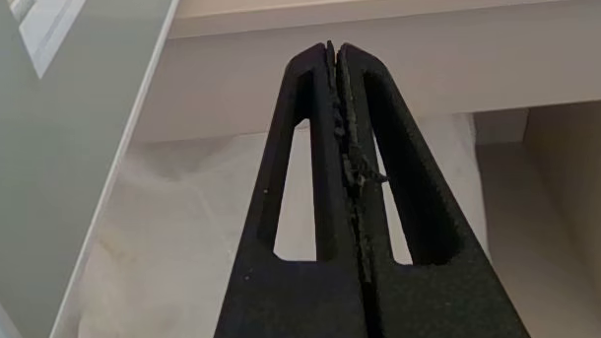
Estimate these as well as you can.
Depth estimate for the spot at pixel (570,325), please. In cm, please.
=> 75.0 cm
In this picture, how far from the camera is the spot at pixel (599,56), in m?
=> 0.402 m
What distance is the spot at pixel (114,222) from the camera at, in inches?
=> 24.2 in
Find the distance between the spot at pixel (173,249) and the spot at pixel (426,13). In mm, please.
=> 384 mm
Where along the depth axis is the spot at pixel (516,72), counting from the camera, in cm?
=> 40.4 cm
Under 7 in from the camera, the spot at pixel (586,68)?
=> no
